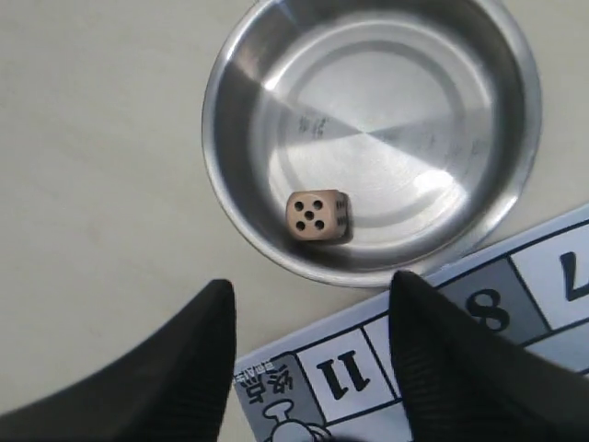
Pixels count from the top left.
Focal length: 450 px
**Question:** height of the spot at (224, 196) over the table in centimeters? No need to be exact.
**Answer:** 4 centimeters

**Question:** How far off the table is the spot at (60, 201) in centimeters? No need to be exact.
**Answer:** 0 centimeters

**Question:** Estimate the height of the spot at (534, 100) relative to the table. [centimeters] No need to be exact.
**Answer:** 4 centimeters

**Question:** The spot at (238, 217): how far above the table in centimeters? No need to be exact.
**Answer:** 4 centimeters

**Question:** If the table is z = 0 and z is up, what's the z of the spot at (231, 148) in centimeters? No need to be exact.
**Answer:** 3 centimeters

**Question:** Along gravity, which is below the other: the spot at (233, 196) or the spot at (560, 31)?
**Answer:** the spot at (560, 31)

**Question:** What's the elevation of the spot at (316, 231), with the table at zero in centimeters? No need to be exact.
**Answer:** 3 centimeters

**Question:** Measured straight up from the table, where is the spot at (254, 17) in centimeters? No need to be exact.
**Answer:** 4 centimeters

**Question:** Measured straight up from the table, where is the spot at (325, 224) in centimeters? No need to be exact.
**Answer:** 3 centimeters

